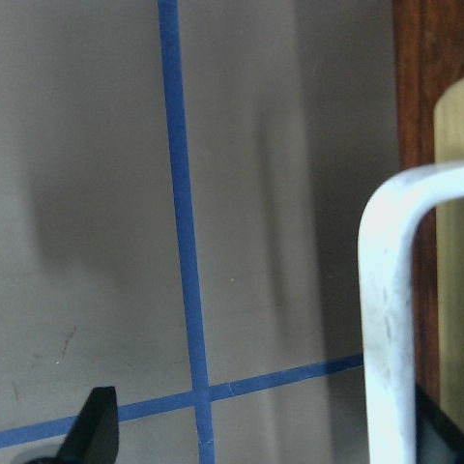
i need the depth for the white handle
Report lengths in cm. Just the number.

12.5

Must the end effector translate rightward to align with the white handle? Yes or no?

Yes.

Tell me whether the hand should shift up or down, as the wrist camera sees it, to point at the white handle.

up

